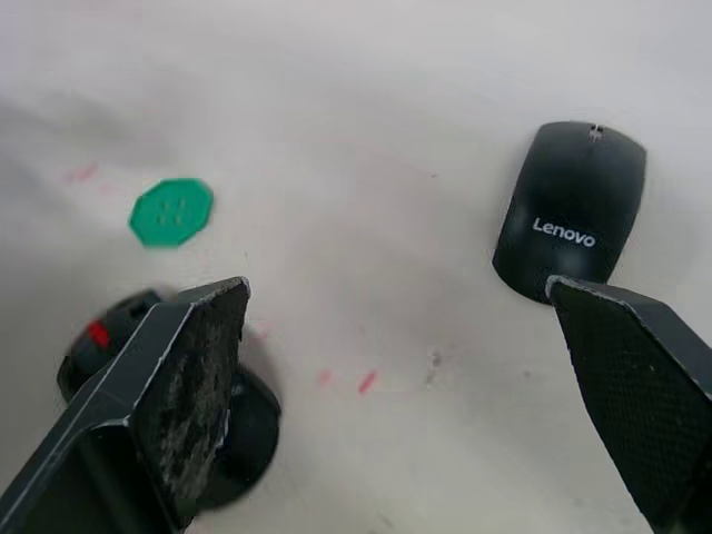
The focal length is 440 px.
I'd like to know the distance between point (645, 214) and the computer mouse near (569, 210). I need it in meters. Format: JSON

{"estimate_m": 0.056}

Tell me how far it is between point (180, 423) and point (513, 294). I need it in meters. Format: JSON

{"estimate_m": 0.165}

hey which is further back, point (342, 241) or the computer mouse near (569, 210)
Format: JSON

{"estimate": "point (342, 241)"}

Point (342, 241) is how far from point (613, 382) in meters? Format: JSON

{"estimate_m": 0.158}

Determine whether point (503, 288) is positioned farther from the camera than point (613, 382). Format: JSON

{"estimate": true}

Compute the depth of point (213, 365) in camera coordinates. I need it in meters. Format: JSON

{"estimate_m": 0.077}

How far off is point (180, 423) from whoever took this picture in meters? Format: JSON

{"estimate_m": 0.064}

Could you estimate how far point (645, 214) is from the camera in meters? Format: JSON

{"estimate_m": 0.210}

